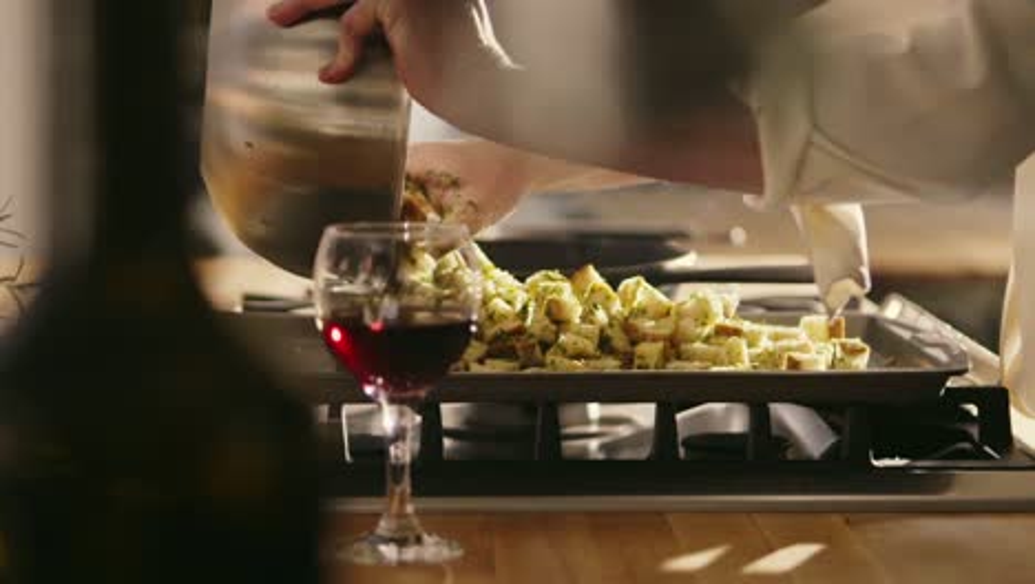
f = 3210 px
Of the baking tray at (876, 386) and the wine glass at (399, 348), nearest the camera position is the wine glass.
The span of the wine glass at (399, 348) along its longest direction is 18 centimeters.
The longest measurement of the wine glass stem at (399, 474) is around 7 centimeters.
The actual distance between the wine glass stem at (399, 474) and the wine glass at (399, 348) is close to 7 centimeters.
For the wine glass at (399, 348), the width is 8 centimeters.
The z-distance from the camera to the wine glass stem at (399, 474) is 171 centimeters.
